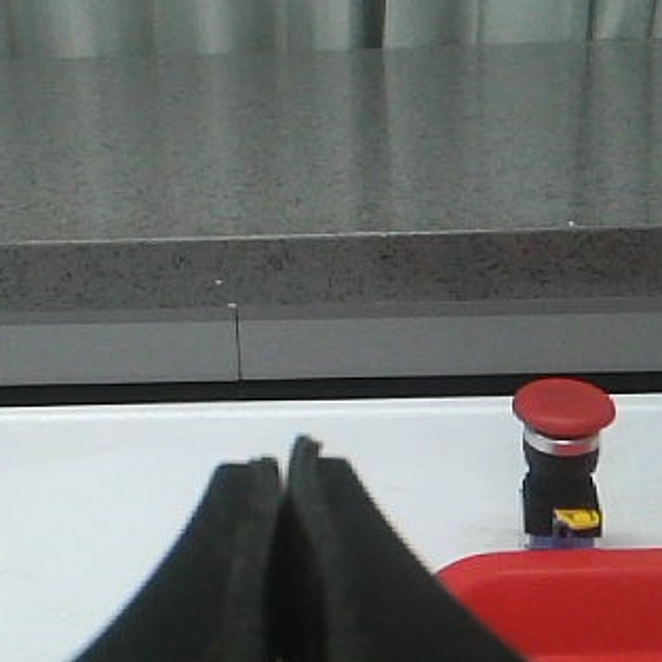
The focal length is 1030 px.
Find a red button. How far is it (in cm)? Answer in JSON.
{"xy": [561, 407], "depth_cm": 40.1}
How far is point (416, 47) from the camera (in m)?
1.10
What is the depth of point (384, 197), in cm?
59.7
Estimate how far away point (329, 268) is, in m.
0.54
